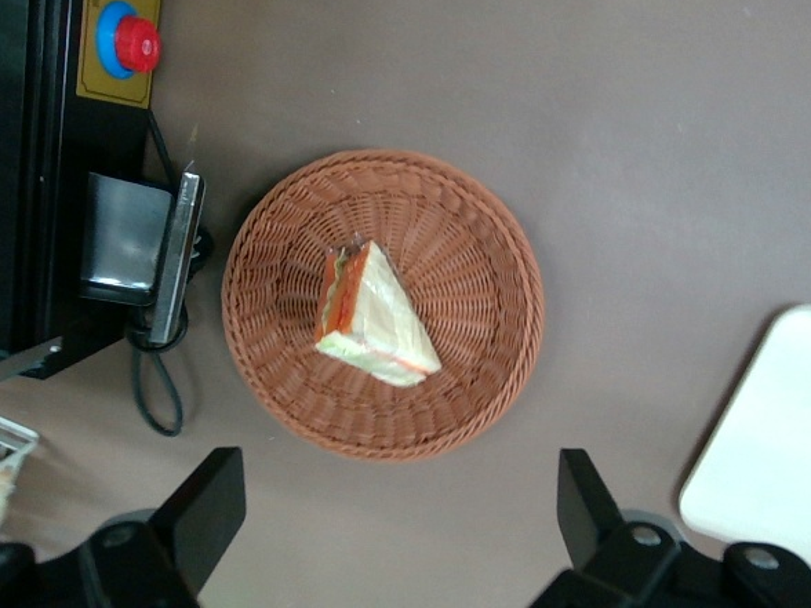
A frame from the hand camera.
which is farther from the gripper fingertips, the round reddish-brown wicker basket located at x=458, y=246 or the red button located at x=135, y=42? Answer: the red button
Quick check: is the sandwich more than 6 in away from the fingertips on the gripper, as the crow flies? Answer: yes
